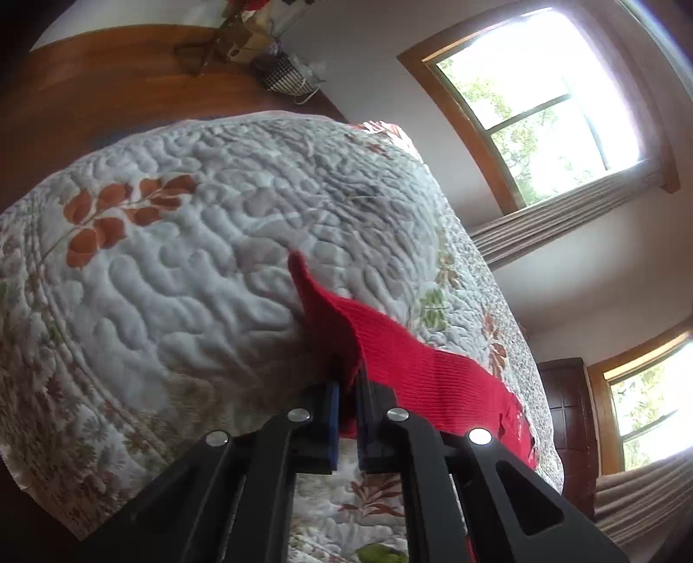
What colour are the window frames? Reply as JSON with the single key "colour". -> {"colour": "brown"}
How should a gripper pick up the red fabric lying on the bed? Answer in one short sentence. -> Pinch a raised fold of the red fabric and lift it gently so the quilt beneath isn't dragged along.
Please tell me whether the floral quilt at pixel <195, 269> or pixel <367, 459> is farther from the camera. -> the floral quilt at pixel <195, 269>
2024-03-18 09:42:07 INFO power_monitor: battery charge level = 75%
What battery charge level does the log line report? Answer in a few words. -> 75%
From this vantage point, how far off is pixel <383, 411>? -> 3.2 inches
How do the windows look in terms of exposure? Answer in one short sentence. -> The windows are overexposed, with bright daylight washing out much of the view outside.
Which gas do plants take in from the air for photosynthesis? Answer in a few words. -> Carbon dioxide
